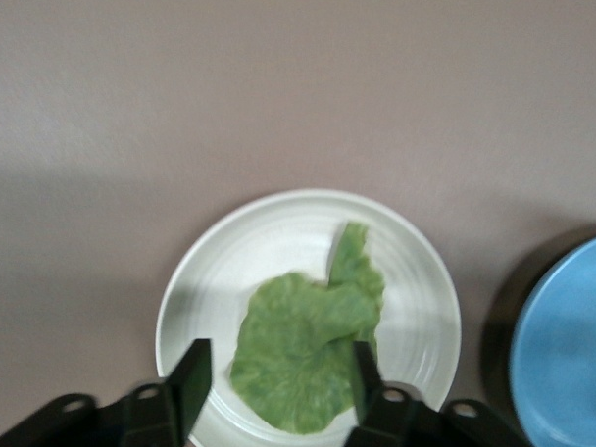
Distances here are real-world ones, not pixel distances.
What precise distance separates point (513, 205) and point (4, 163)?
34.6 centimetres

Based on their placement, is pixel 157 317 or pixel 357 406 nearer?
pixel 357 406

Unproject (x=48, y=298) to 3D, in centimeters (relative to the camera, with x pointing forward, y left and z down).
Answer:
(25.1, 16.4, 4.9)

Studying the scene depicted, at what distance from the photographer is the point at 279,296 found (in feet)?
0.836

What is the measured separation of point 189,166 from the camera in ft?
0.828

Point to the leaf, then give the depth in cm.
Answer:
[302,350], 25.7 cm

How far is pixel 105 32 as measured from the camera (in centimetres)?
24.1

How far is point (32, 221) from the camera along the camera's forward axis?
0.807ft

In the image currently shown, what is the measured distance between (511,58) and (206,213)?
241 millimetres

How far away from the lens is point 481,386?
0.283 meters

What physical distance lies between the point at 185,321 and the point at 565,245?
0.280 meters

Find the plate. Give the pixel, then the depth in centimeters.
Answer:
[214, 271], 24.6 centimeters

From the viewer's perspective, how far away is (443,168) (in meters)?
0.268

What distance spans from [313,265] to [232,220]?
0.208ft

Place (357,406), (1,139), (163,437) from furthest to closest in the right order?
(1,139), (357,406), (163,437)

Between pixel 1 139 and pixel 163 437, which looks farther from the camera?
pixel 1 139

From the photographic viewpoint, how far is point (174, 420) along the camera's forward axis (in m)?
0.106

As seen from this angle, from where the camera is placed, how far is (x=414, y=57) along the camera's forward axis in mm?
260

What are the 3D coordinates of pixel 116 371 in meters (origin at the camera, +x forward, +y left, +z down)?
(0.258, 0.124, 0.100)
